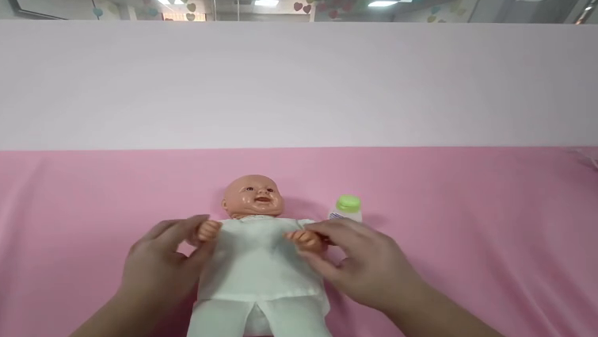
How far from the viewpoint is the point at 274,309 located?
286mm

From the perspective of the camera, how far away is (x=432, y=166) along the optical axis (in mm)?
930

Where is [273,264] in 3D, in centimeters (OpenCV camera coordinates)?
(-3.6, 17.3, 34.9)

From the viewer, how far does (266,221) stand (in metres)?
0.421

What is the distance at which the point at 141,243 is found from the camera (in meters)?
0.274

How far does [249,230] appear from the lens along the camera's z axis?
1.305 ft

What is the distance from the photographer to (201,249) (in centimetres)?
31.0

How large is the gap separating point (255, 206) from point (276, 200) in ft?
0.149

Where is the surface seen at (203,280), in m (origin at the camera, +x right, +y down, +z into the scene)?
(-0.128, 0.199, 0.328)

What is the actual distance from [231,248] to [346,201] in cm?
22.6

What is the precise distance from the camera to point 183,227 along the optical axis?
0.294 meters

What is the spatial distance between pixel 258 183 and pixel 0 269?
0.461 metres

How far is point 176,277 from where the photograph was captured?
0.878 feet

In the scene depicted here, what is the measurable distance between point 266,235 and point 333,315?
0.514ft

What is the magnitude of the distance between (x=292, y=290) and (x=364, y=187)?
0.466 meters

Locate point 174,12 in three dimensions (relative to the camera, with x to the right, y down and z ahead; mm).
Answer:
(-2819, -4728, 5185)

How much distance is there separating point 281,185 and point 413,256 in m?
0.340

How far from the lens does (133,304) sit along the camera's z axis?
235mm
